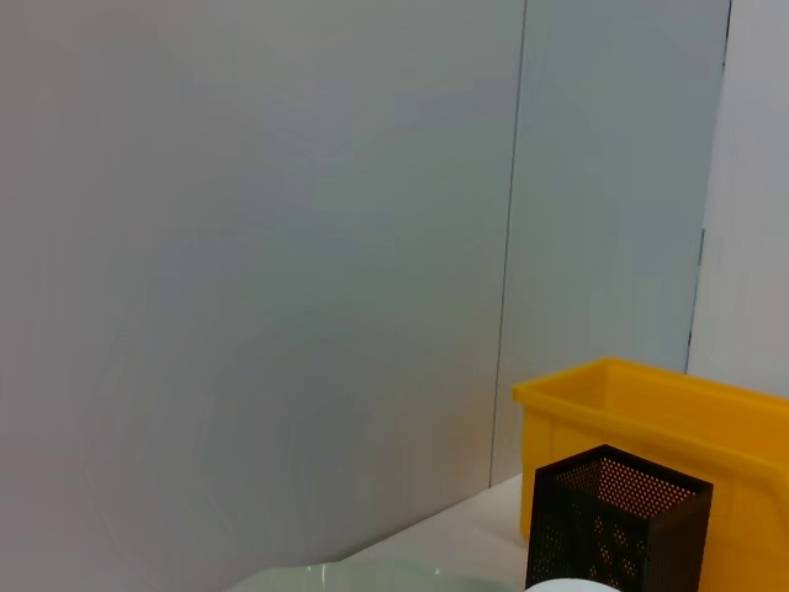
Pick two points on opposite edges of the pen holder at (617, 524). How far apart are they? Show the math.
Actual size ≈ 9.6 cm
Opposite edges: (532, 513), (706, 527)
Size in the image = sqrt((706 - 532)^2 + (527 - 513)^2) = 175 px
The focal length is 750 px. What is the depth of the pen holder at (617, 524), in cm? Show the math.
Distance = focal length * actual size / size in the image = 750 * 9.6 / 175 = 41.1 cm
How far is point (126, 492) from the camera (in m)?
0.41
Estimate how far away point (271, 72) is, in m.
0.43
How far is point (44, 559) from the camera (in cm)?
38.7
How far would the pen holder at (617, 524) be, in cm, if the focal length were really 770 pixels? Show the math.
Distance = focal length * actual size / size in the image = 770 * 9.6 / 175 = 42.2 cm
